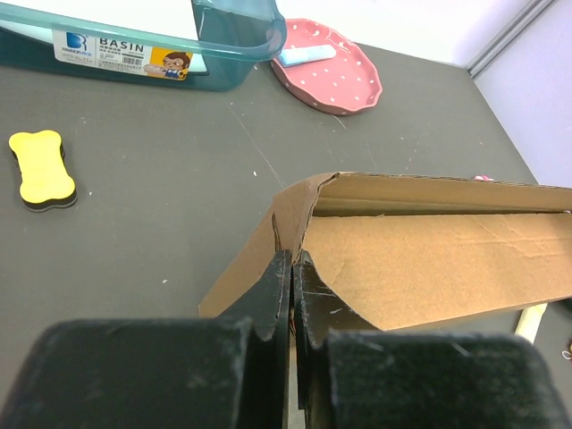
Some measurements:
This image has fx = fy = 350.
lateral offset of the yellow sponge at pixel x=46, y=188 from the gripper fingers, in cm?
20.4 centimeters to the left

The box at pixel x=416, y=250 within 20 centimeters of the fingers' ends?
yes

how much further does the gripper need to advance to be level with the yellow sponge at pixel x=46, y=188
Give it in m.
0.118 meters

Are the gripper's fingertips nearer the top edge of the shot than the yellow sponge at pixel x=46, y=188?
no

